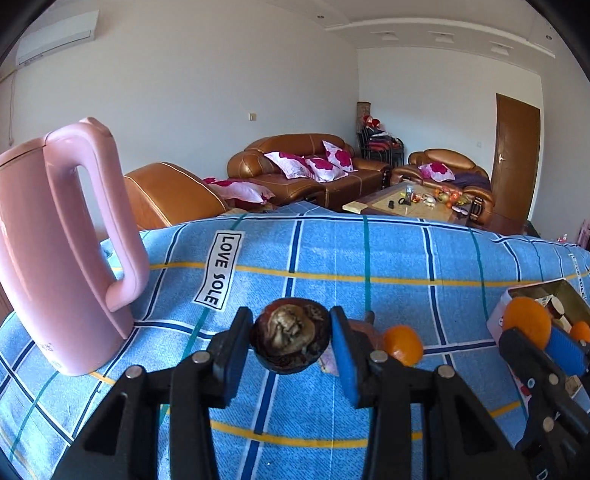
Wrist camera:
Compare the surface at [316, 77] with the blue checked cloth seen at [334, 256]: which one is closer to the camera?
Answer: the blue checked cloth seen at [334, 256]
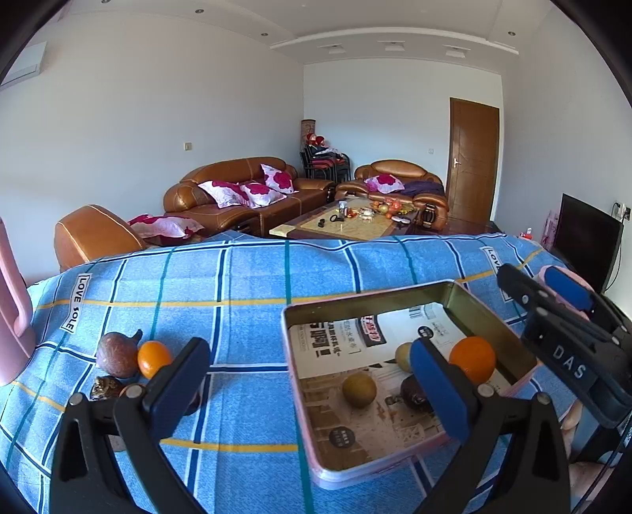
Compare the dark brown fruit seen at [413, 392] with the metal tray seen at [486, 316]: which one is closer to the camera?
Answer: the dark brown fruit
